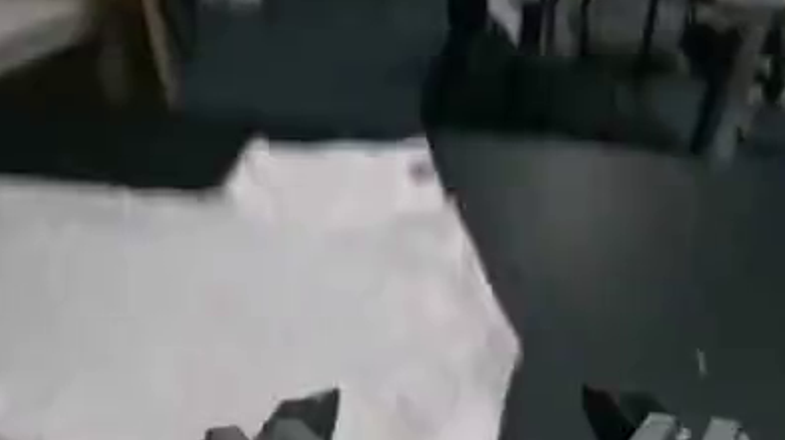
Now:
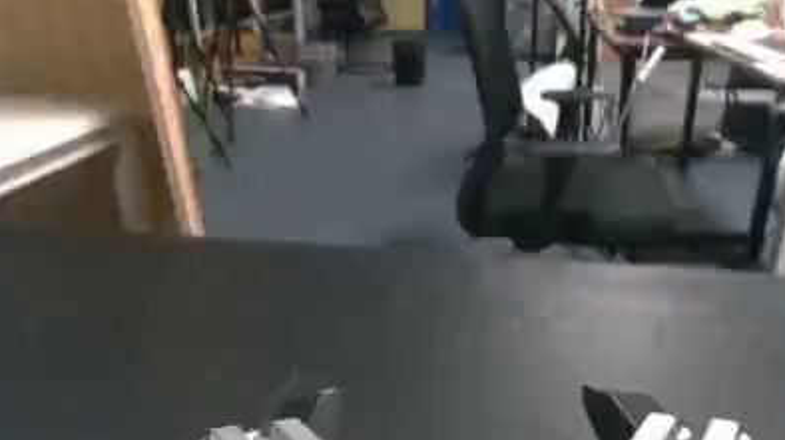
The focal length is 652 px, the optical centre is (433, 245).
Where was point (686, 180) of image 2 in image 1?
[639, 92]
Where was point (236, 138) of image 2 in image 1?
[198, 30]
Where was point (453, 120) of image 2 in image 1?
[417, 22]
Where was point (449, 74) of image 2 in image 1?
out of view
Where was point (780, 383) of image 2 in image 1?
[655, 219]
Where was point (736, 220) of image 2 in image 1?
[681, 131]
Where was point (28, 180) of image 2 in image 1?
[29, 57]
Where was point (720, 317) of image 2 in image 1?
[622, 178]
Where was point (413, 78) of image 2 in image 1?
out of view
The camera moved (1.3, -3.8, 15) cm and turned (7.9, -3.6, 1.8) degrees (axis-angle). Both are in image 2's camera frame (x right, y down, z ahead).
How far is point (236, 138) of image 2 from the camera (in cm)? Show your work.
Same point in image 1: (198, 30)
Lens distortion: small
With the camera's turn undone = (198, 30) rotated by (-7.9, 3.6, -1.8) degrees = (245, 136)
Parallax in x = 245 − 236 = 9 px, too small to triangulate
Depth ≈ 403.9 cm
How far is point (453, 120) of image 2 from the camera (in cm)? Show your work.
Same point in image 1: (417, 22)
Lens distortion: small
With the camera's turn undone = (417, 22) rotated by (-7.9, 3.6, -1.8) degrees = (453, 118)
Parallax in y = 118 − 120 = -2 px, too small to triangulate
Depth ≈ 437.3 cm
